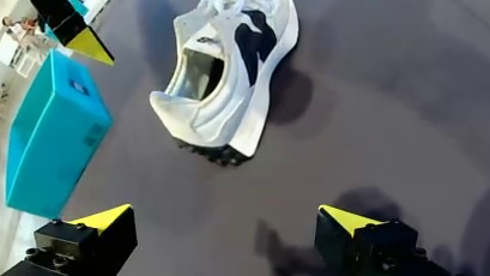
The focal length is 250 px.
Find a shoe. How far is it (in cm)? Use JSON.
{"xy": [233, 41], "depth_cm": 25.3}
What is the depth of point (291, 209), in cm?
23.5
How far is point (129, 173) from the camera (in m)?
0.383
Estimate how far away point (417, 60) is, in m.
0.220
